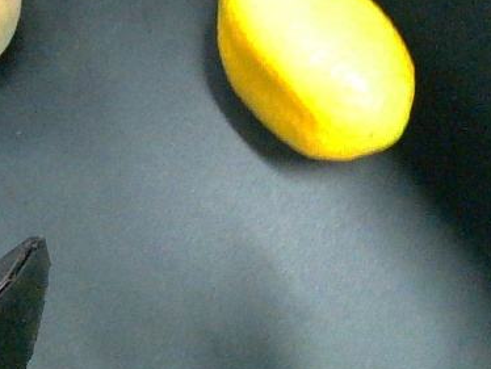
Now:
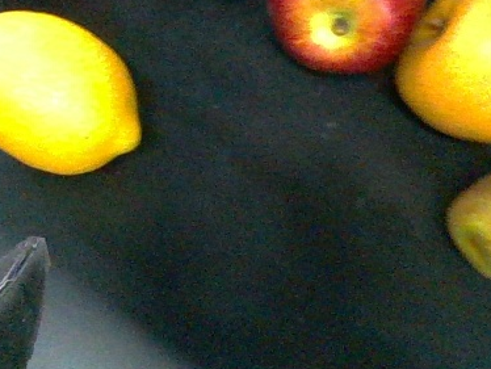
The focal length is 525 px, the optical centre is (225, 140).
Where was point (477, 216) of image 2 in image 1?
out of view
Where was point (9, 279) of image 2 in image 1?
on the gripper
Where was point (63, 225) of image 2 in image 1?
hidden
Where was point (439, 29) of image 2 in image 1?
out of view
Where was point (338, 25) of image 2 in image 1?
out of view
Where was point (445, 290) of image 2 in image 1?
out of view
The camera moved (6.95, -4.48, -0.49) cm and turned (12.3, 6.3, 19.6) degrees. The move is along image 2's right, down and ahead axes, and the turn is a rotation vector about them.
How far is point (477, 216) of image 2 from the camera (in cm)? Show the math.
Same point in image 1: out of view, so can't triangulate
Estimated depth ~ 22.7 cm
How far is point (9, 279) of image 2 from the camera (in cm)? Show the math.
Same point in image 1: it moves with the camera, so can't triangulate
Estimated depth ~ 8.4 cm
